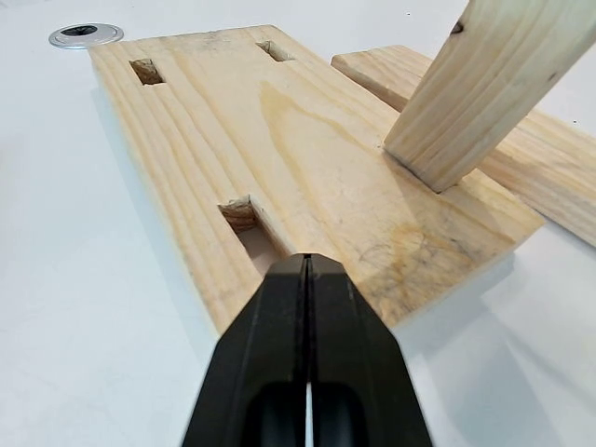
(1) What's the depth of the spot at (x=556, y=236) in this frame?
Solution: about 6.0 inches
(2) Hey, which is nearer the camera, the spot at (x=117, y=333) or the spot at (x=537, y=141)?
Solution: the spot at (x=117, y=333)
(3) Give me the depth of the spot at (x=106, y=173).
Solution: about 5.9 inches
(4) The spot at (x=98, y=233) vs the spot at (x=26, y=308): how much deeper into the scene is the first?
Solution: about 0.8 inches
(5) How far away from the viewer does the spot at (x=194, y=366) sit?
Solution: about 4.0 inches
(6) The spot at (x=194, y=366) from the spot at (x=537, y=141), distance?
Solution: about 8.9 inches
